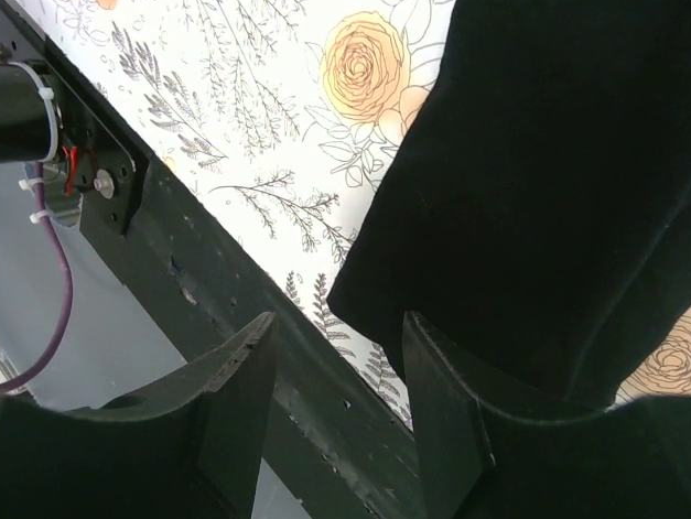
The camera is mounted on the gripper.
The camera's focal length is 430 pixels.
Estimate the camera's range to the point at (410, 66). About 0.155 m.
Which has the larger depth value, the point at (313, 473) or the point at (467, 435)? The point at (313, 473).
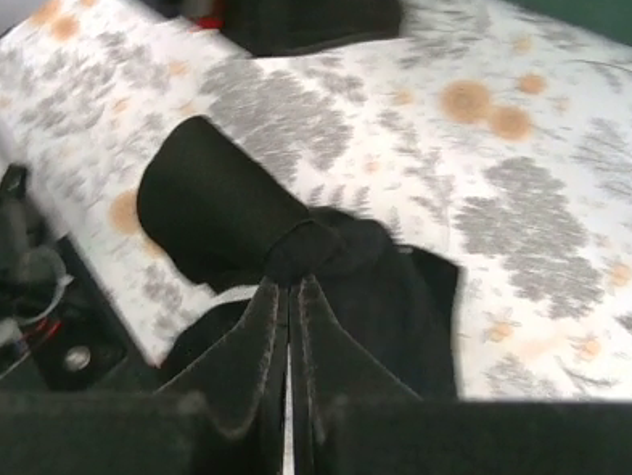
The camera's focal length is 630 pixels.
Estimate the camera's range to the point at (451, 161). About 0.512 m.
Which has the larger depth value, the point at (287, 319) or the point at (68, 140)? The point at (68, 140).
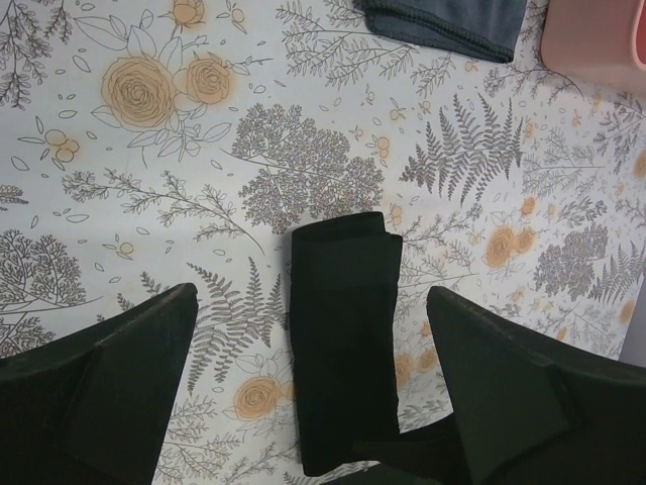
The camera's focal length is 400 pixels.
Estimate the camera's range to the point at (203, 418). About 0.302 m.
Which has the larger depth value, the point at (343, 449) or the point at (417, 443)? The point at (343, 449).
